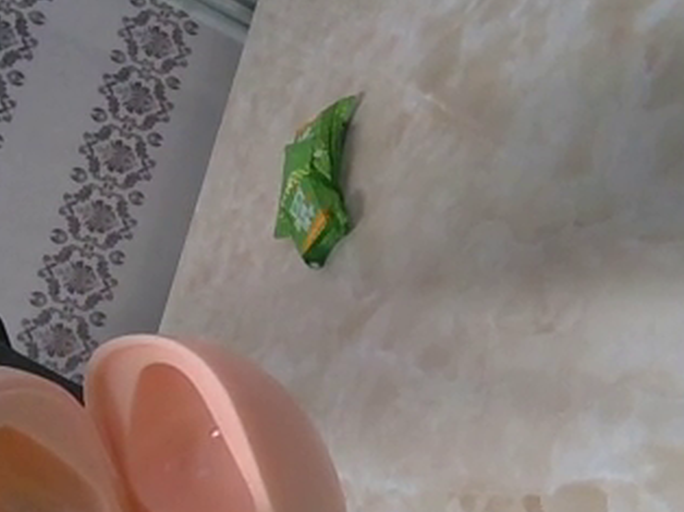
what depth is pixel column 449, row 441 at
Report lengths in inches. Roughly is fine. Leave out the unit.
14
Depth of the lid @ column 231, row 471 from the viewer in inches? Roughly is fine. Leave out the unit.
3
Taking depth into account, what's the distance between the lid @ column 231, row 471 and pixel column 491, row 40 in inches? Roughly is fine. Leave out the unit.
16
